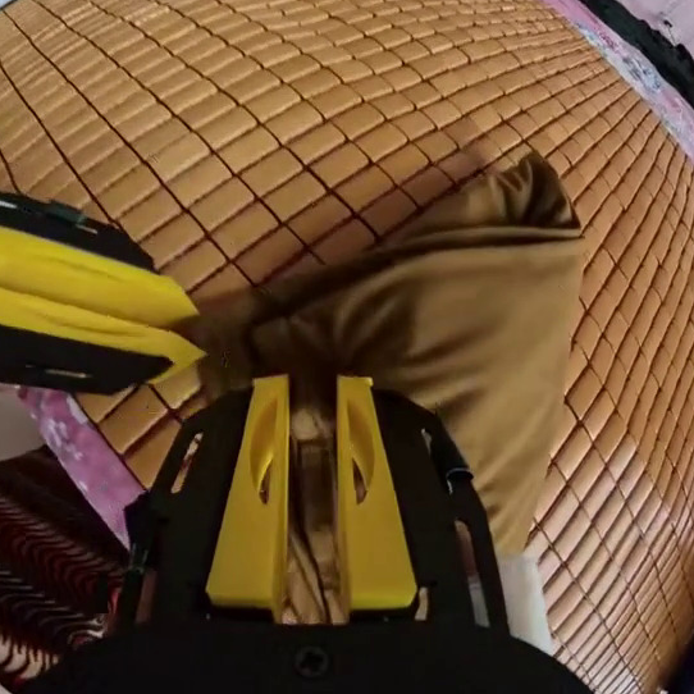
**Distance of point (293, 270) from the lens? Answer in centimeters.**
15.7 cm.

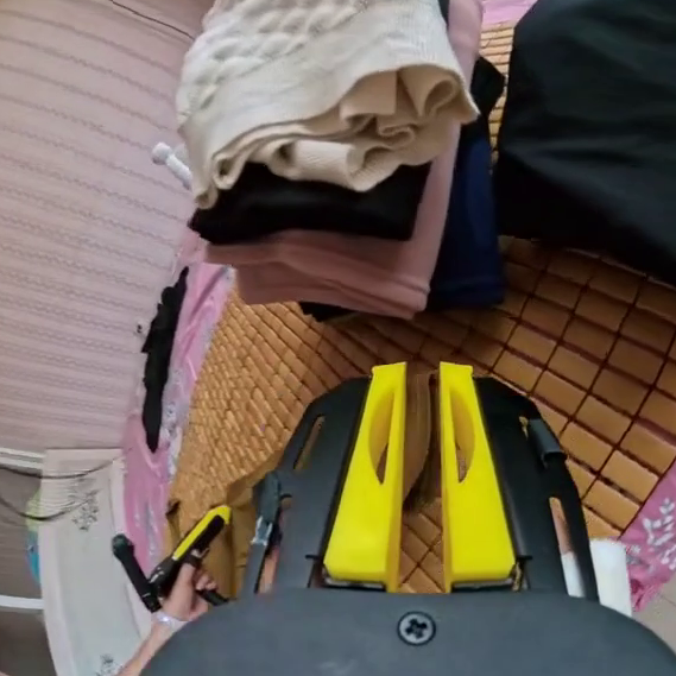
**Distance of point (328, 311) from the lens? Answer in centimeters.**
39.7 cm.

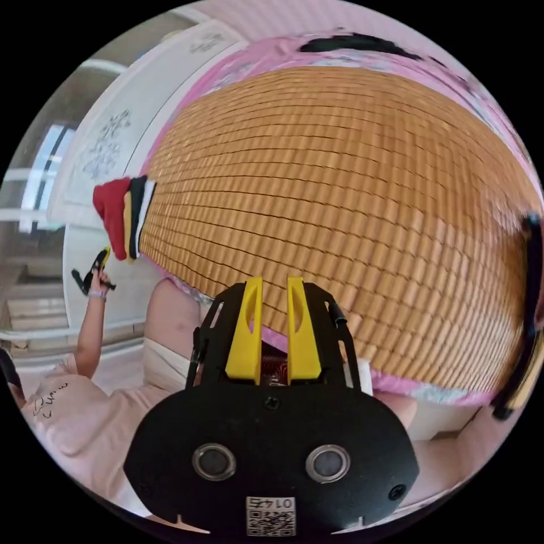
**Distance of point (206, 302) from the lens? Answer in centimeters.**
24.9 cm.

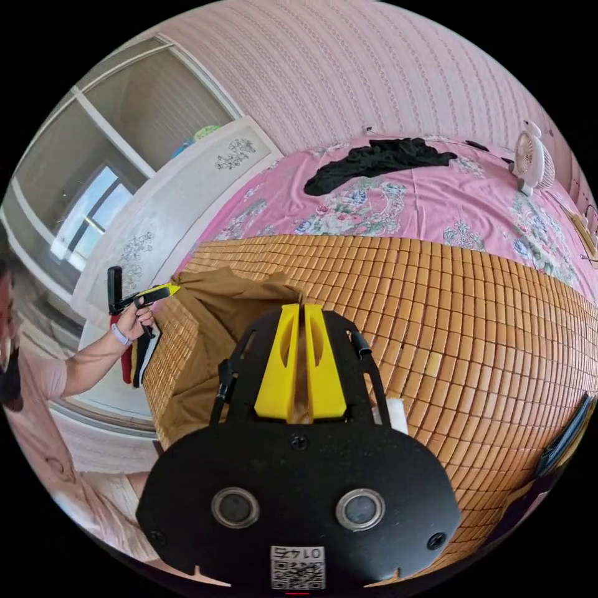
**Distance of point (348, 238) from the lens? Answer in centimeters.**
38.3 cm.

